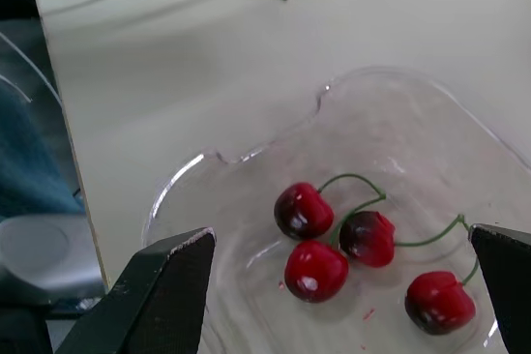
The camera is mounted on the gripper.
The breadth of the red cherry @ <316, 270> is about 1.2 in.
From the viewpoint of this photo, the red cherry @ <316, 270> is 7.6 in away.
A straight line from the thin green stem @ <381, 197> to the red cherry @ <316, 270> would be 2.5 in long.
